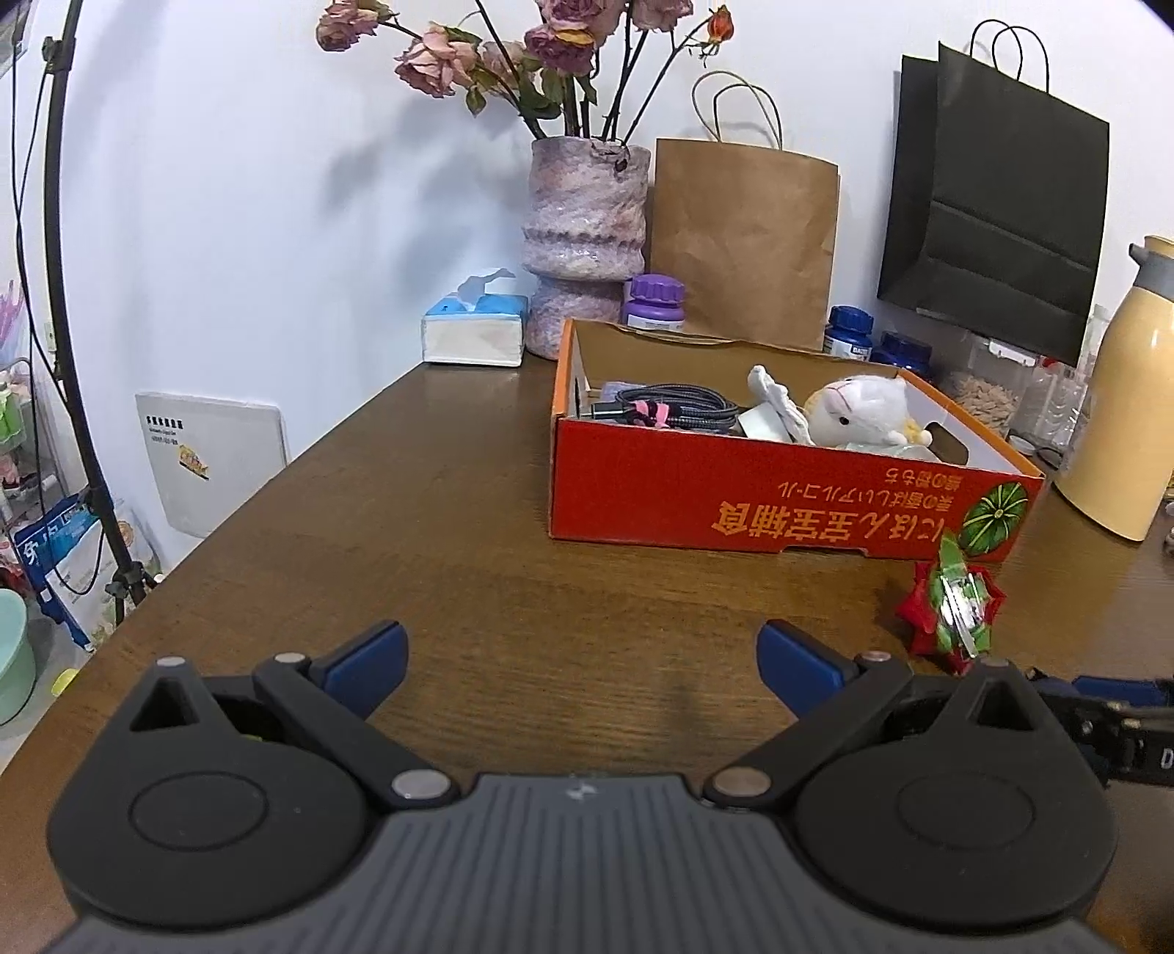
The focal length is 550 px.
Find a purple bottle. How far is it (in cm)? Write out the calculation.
Location: (654, 310)
Edges: (630, 300), (682, 304)
Size in pixels = √((682 − 630)² + (304 − 300)²) = 52 px
Physical size ≈ 5.3 cm
Depth = focal length × physical size / size in pixels = 550 × 5.3 / 52 = 56.1 cm
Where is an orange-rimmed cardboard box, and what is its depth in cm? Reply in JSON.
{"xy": [621, 485], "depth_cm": 27.4}
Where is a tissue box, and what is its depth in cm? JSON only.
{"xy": [458, 336], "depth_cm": 52.9}
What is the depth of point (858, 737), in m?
0.070
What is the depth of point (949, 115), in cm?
37.5
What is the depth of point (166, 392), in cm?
82.6
